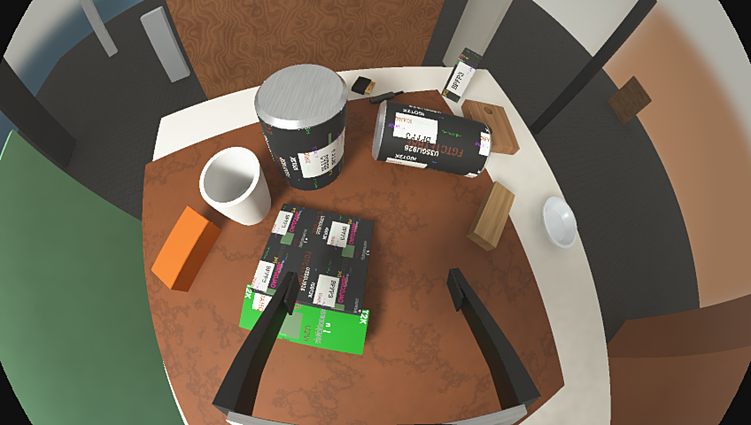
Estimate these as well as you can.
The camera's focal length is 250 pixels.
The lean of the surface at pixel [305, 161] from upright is 0°.
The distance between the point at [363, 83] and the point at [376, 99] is 3.9cm.
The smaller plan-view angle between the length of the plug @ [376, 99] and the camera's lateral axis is 32°.
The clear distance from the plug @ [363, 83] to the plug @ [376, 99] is 1.1cm.
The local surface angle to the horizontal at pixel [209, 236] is 90°.
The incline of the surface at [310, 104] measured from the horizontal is 0°.
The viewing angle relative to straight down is 22°.
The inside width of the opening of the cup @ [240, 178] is 5.0cm.
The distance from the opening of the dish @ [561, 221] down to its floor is 1.4cm.
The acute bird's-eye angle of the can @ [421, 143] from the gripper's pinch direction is 7°.
